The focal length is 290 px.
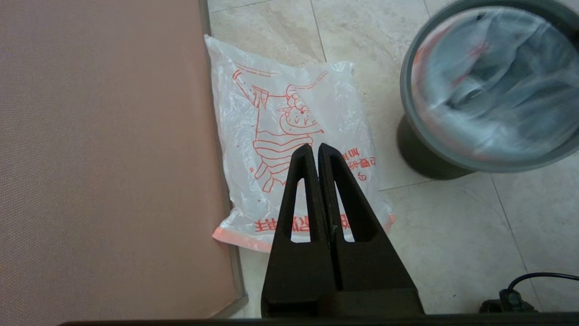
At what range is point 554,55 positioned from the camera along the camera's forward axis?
1.556 feet

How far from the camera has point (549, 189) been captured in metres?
0.669

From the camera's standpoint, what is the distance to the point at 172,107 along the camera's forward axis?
0.493 meters

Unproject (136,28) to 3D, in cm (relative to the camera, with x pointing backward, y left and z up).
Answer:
(-43.3, 21.9, 20.2)

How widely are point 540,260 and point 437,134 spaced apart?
447mm

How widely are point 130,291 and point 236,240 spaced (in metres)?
0.214

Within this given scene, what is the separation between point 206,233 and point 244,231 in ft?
0.216

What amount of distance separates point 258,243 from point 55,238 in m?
0.314

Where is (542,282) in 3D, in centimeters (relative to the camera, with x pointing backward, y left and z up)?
(-62.6, -53.8, -24.1)

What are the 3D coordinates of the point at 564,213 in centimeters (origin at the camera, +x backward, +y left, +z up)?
(-65.4, -61.2, -10.1)

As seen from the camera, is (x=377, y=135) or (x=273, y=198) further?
(x=377, y=135)

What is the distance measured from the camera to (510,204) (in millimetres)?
670

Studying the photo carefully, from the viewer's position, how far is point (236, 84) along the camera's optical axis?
594 mm

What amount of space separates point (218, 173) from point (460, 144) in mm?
436

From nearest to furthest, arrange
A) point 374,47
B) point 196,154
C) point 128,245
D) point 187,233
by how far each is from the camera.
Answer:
point 128,245 < point 187,233 < point 196,154 < point 374,47

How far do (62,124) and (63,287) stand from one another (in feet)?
0.485

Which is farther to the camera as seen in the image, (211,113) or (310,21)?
(310,21)

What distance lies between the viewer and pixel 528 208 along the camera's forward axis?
2.181ft

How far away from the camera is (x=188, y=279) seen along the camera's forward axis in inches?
17.17

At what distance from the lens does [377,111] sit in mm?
770

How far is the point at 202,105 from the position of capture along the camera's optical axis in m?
0.609

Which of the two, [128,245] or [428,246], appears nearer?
[128,245]

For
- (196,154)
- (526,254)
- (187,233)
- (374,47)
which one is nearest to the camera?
(187,233)
